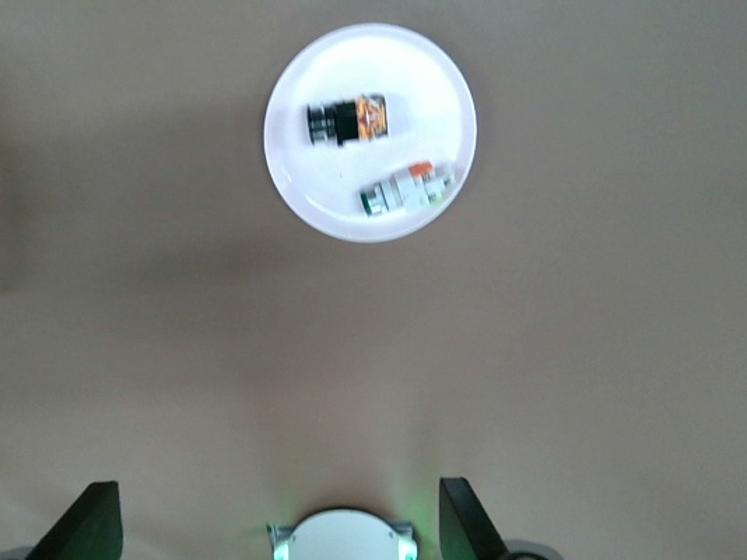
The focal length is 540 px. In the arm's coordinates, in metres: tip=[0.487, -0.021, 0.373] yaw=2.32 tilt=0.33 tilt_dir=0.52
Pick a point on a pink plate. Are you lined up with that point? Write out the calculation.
Pink plate: at (298, 185)
Spot straight below the gripper: (329, 184)
Offset right in the image ≈ -0.028 m
Offset up in the image ≈ 0.000 m
Image right, in the arm's axes = (cos(yaw), sin(yaw)) = (cos(2.32), sin(2.32)) = (-0.681, 0.732)
Image up, in the arm's axes = (-sin(yaw), cos(yaw)) = (-0.732, -0.681)
Move = offset right · image right + offset up · image up = -0.028 · (-0.681, 0.732) + 0.000 · (-0.732, -0.681) = (0.019, -0.020) m
Goal = tip + move = (0.487, -0.021) + (0.019, -0.020) = (0.506, -0.041) m
Length of the move = √(0.019² + (-0.020)²) = 0.028 m
Lined up (within 0.02 m)? 0.028 ≥ 0.02, so no
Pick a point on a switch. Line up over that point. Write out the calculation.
Switch: at (349, 119)
Spot straight below the gripper: (329, 184)
Offset right in the image ≈ 0.018 m
Offset up in the image ≈ 0.061 m
Image right, in the arm's axes = (cos(yaw), sin(yaw)) = (cos(2.32), sin(2.32)) = (-0.681, 0.732)
Image up, in the arm's axes = (-sin(yaw), cos(yaw)) = (-0.732, -0.681)
Move = offset right · image right + offset up · image up = 0.018 · (-0.681, 0.732) + 0.061 · (-0.732, -0.681) = (-0.057, -0.028) m
Goal = tip + move = (0.487, -0.021) + (-0.057, -0.028) = (0.430, -0.049) m
Length of the move = √((-0.057)² + (-0.028)²) = 0.064 m
Lined up before moving (within 0.02 m)? 0.064 ≥ 0.02, so no
